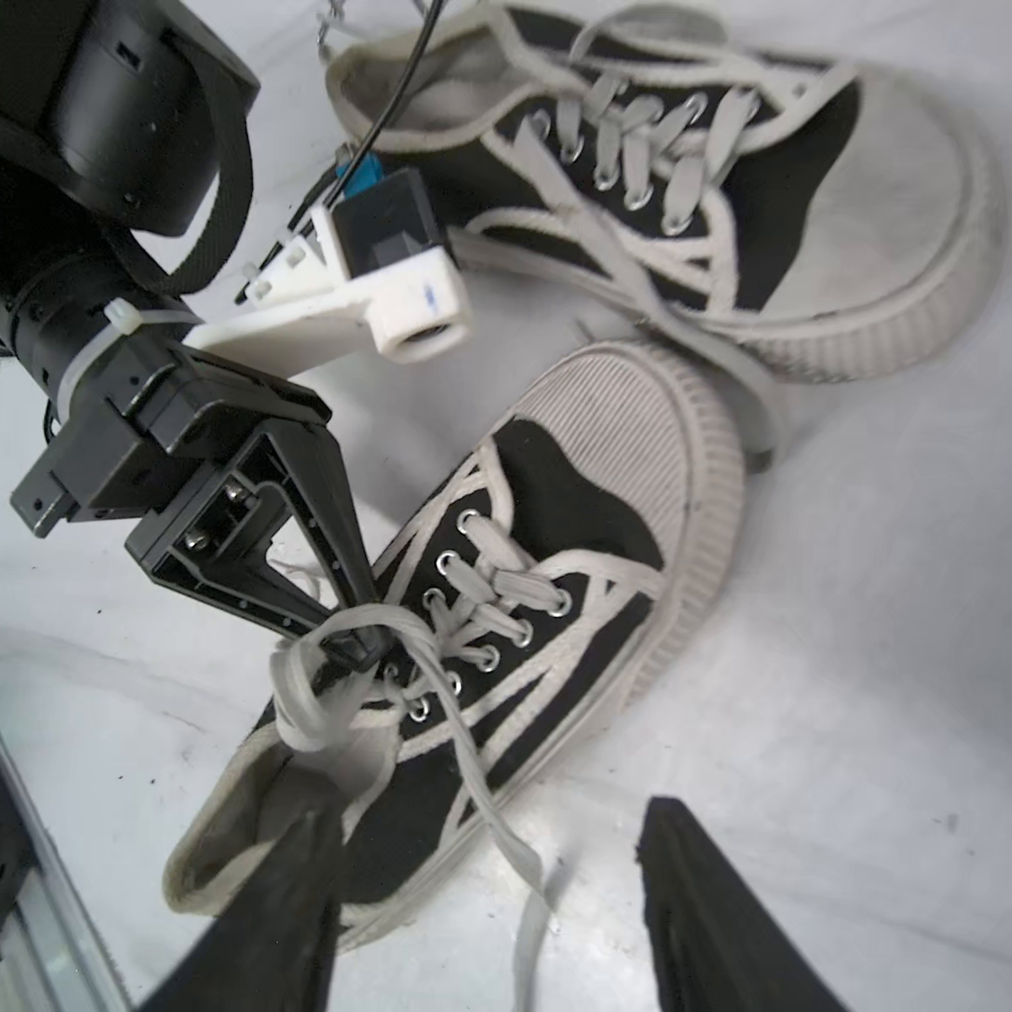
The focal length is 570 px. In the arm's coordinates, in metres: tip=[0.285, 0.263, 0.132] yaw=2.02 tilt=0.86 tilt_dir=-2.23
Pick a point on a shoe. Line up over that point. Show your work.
Shoe: pixel (772, 184)
Spot straight below the gripper: (652, 755)
Error right in the picture ≈ 0.059 m
Error up in the picture ≈ 0.161 m
Picture right, in the arm's axes = (cos(yaw), sin(yaw)) = (cos(2.02), sin(2.02)) = (-0.434, 0.901)
Picture up, in the arm's axes = (-sin(yaw), cos(yaw)) = (-0.901, -0.434)
Move = error right × picture right + error up × picture up = 0.059 × (-0.434, 0.901) + 0.161 × (-0.901, -0.434) = (-0.171, -0.017) m
New position = tip + move = (0.285, 0.263) + (-0.171, -0.017) = (0.114, 0.246) m
Distance to move = √((-0.171)² + (-0.017)²) = 0.172 m
Already lined up (within 0.02 m)? 0.172 ≥ 0.02, so no
